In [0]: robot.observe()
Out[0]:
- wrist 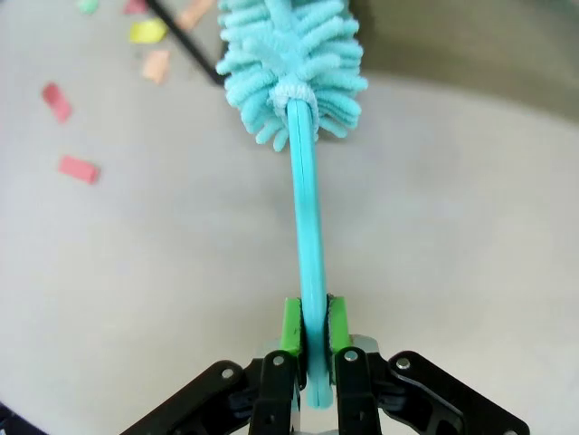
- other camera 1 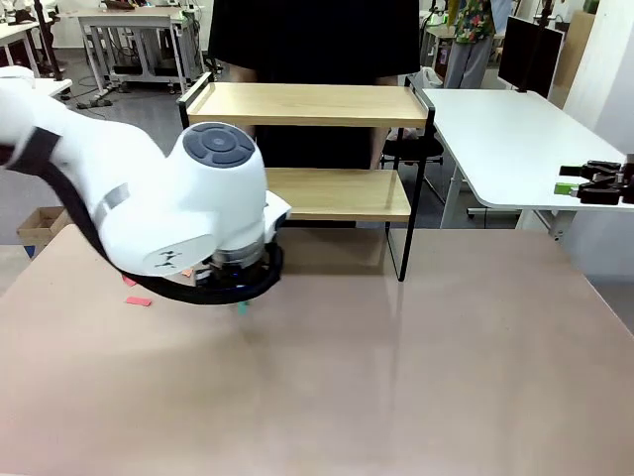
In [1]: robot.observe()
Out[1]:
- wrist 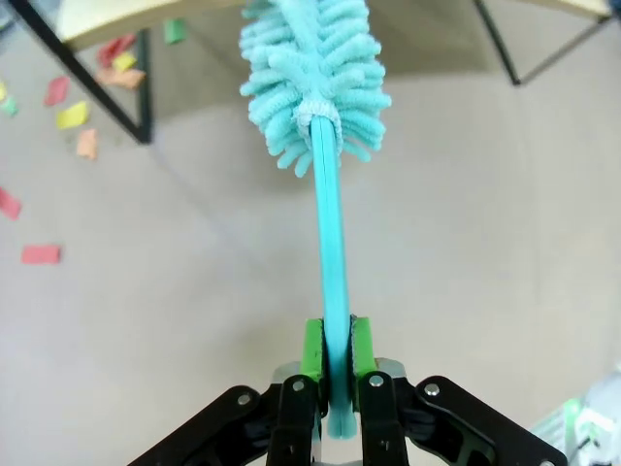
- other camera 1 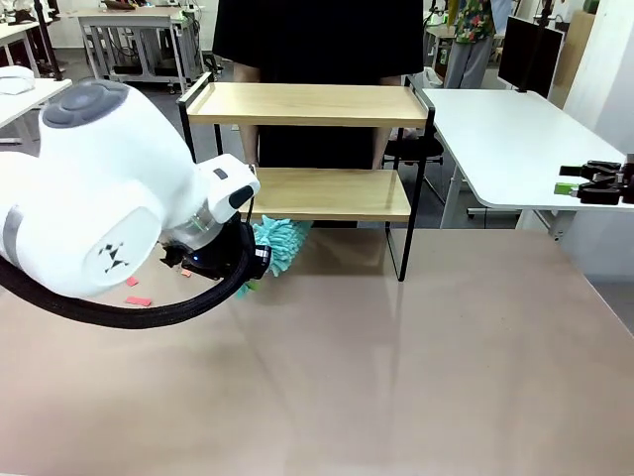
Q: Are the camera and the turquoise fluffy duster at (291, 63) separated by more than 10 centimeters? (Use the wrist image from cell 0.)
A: yes
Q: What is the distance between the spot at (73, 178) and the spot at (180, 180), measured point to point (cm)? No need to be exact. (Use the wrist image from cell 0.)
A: 11 centimeters
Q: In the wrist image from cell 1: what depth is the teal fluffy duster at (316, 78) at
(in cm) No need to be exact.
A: 14 centimeters
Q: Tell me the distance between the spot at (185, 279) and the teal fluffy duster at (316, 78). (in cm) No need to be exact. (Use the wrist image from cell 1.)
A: 21 centimeters
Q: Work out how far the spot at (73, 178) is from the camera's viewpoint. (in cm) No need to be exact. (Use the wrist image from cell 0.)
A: 25 centimeters
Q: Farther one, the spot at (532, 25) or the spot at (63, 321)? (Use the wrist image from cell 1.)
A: the spot at (532, 25)
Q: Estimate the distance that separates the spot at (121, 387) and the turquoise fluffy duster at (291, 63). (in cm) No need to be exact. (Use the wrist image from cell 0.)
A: 29 centimeters
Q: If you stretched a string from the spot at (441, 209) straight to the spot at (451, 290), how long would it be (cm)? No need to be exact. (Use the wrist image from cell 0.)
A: 6 centimeters
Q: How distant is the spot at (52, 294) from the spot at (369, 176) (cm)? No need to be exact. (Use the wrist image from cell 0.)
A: 31 centimeters
